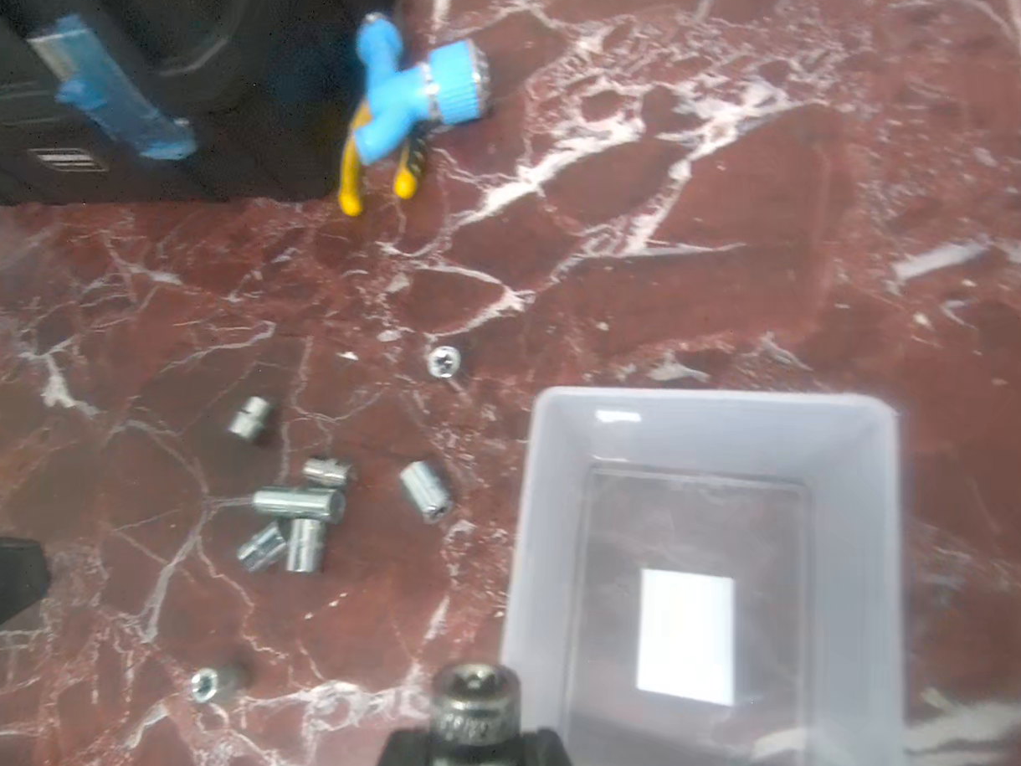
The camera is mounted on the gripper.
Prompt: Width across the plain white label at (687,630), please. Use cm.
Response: 3.7 centimetres

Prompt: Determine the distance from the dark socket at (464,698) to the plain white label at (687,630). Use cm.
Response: 17.6 centimetres

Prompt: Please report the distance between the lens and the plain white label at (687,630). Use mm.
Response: 232 millimetres

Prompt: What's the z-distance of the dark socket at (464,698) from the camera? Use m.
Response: 0.085 metres

